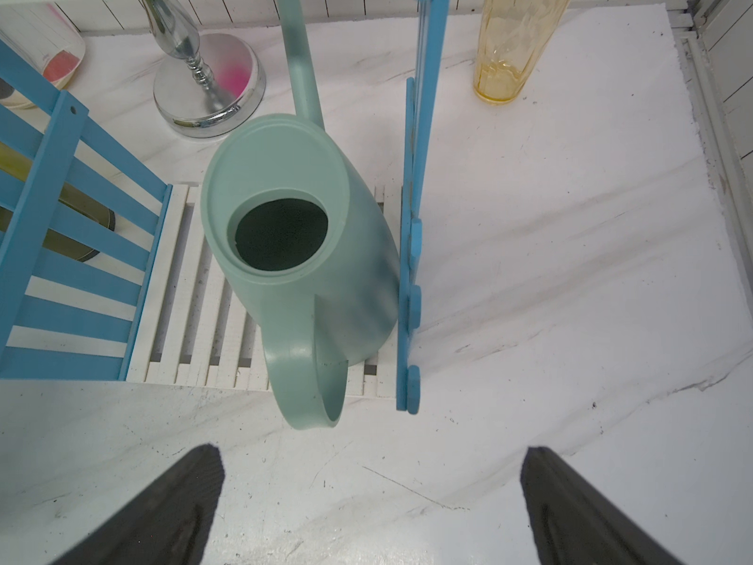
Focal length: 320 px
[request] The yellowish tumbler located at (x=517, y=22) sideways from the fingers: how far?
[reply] Right by 5.3 inches
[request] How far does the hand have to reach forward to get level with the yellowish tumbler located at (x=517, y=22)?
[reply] 12.2 inches
